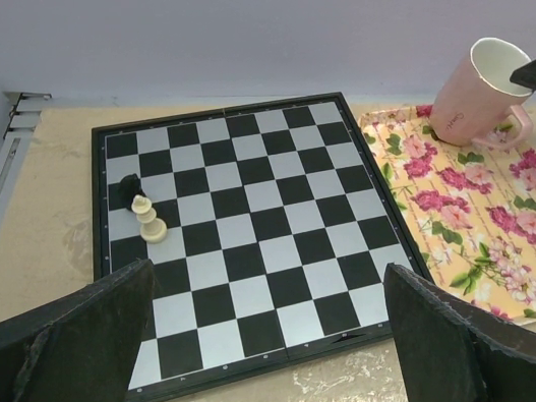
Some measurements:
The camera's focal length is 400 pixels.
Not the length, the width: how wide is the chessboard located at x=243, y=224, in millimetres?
312 mm

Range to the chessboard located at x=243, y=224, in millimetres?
409 mm

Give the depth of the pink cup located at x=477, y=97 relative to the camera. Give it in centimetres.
42.7 cm

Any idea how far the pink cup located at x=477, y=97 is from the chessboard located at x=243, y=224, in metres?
0.287 m

